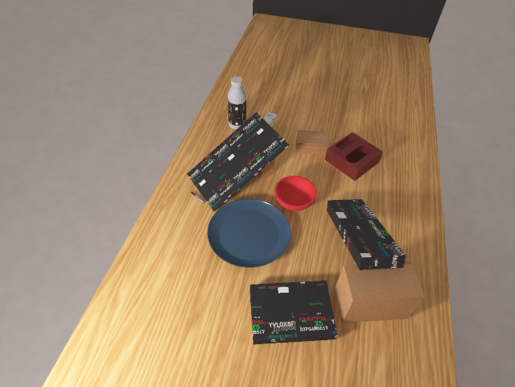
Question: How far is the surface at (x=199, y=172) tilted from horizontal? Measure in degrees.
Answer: 29

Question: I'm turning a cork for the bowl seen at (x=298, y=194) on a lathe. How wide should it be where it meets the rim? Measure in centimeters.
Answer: 9.1

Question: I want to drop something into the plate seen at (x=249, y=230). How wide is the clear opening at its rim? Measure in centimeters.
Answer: 18.2

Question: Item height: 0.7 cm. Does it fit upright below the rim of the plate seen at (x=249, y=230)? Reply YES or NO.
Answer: YES

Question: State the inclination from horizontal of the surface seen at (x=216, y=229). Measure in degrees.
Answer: 21

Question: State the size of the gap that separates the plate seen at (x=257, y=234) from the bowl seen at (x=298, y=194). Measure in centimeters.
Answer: 1.1

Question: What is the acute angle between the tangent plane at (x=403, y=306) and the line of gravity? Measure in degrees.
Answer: 0

